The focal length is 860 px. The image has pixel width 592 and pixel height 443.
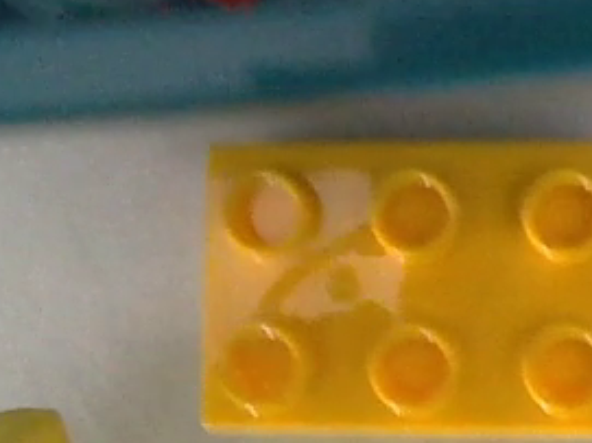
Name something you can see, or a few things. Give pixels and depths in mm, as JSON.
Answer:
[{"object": "yellow six-stud lego", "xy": [422, 289], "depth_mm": 93}]

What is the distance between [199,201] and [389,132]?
27mm

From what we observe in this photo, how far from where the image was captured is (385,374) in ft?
0.307

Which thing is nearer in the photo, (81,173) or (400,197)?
(400,197)

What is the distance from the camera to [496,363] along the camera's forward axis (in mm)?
91

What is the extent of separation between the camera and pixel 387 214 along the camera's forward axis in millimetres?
93

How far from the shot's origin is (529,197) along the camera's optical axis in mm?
88

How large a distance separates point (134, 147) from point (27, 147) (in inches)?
0.58

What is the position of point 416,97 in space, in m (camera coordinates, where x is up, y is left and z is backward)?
(0.016, -0.016, -0.111)

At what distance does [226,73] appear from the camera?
1.96 inches

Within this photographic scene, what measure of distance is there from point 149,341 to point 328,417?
3.4cm

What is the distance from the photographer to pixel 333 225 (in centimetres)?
9.5

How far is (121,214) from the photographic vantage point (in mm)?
121

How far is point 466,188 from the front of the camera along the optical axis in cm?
9.1

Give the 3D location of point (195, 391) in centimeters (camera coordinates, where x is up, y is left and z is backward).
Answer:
(-2.2, 1.3, -11.9)

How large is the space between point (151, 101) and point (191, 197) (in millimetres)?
68

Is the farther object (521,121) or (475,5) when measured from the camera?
(521,121)

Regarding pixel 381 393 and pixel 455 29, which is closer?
pixel 455 29
